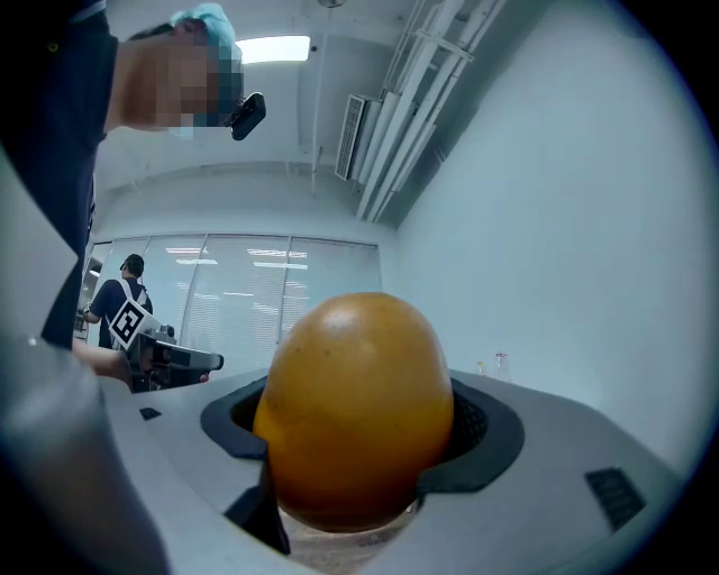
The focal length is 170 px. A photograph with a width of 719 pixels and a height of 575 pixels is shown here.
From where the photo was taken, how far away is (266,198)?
6.896 ft

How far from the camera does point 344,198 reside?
240.1 centimetres

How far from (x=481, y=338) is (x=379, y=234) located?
5.952 feet

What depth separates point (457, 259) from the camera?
1.22 metres

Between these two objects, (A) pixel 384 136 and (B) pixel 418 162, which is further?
(B) pixel 418 162

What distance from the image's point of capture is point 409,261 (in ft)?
6.53

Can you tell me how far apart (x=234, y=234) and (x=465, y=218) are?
2.49 meters

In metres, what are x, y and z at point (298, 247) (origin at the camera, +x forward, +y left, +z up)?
(1.980, 0.750, 0.459)

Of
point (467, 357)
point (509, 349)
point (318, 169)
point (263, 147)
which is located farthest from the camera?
point (318, 169)

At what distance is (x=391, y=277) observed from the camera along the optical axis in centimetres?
211.2

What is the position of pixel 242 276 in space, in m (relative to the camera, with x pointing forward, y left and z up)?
(1.704, 1.334, 0.095)

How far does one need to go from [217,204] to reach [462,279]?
10.214ft

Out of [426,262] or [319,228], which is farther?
[319,228]

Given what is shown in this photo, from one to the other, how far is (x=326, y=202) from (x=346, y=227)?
0.52m

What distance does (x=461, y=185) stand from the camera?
1169 millimetres

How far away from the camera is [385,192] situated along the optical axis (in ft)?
6.07

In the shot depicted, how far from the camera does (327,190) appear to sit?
7.811ft

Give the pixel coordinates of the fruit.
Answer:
(357, 410)
